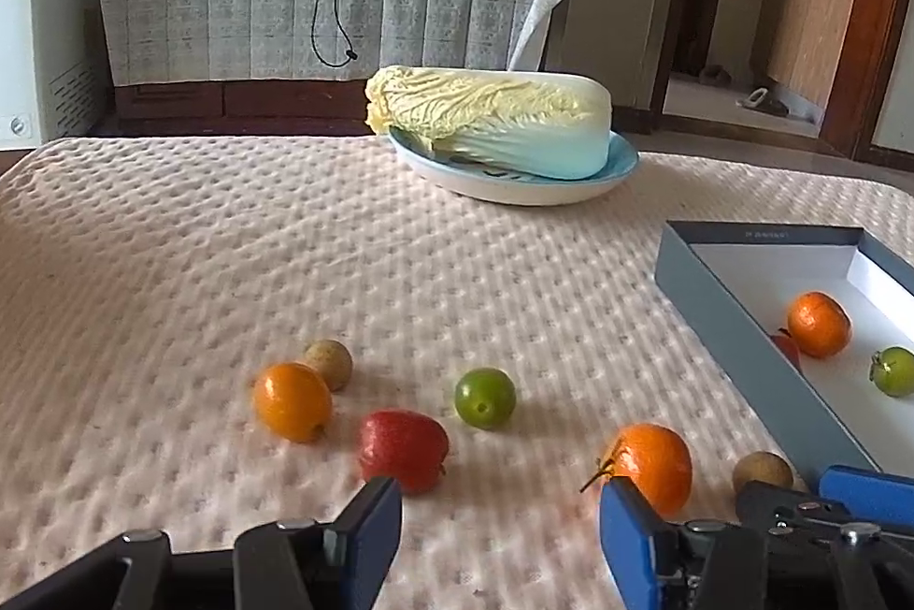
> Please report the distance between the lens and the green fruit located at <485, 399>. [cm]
29.6 centimetres
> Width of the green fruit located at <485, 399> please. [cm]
2.7 centimetres
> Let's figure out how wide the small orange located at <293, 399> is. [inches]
1.4 inches
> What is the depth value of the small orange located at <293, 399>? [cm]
27.3 centimetres
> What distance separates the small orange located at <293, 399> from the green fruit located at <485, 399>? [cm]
8.0 centimetres
